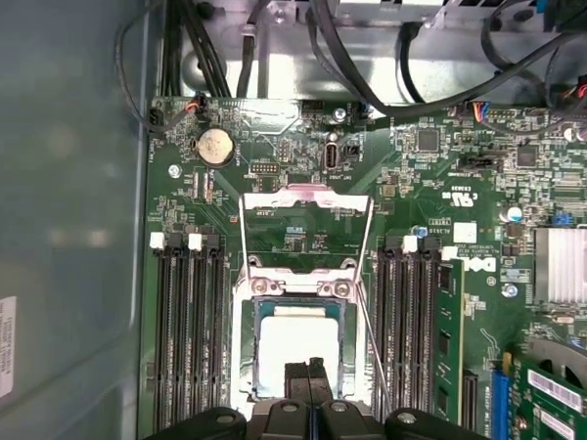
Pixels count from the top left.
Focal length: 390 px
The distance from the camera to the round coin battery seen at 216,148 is 218 millimeters.
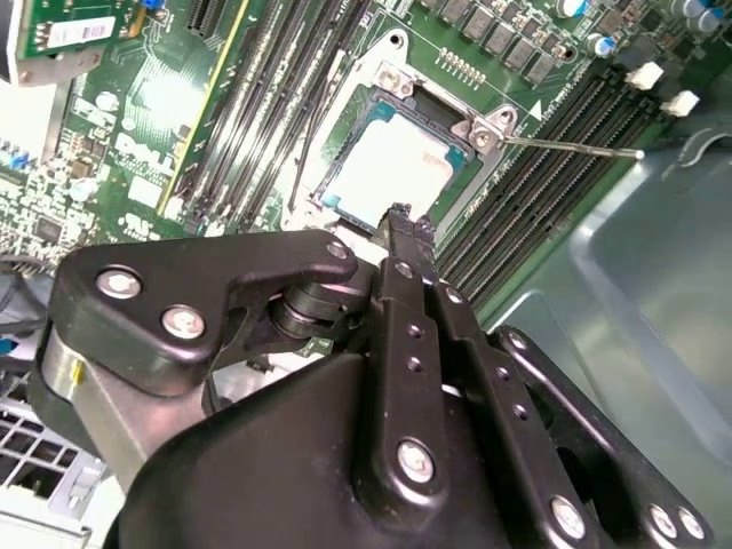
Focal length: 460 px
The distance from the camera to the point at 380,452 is 61 millimeters.
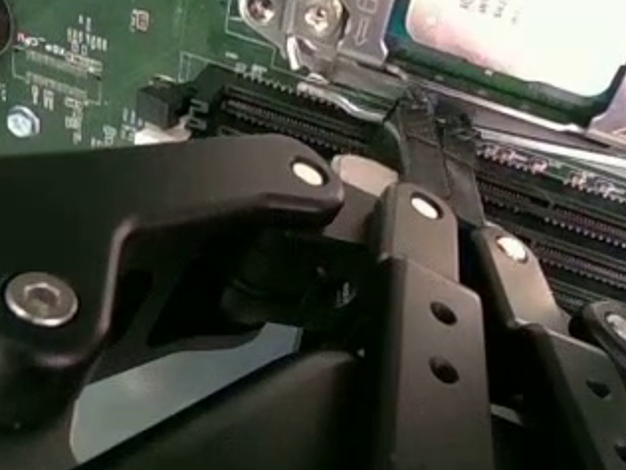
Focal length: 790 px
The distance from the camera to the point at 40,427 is 72 millimeters.
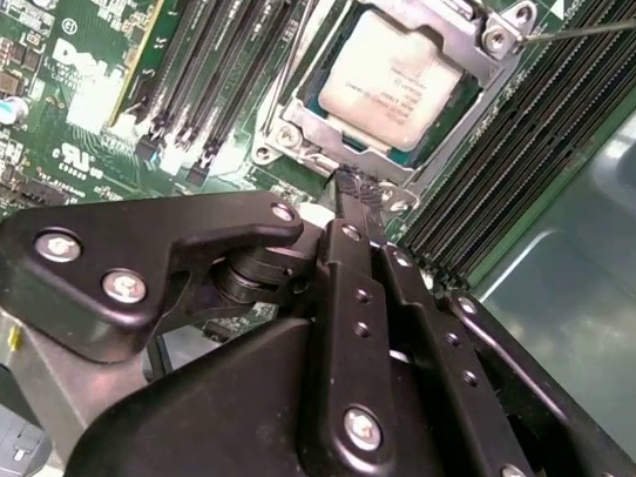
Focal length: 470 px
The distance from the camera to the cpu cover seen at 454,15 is 155 millimeters.
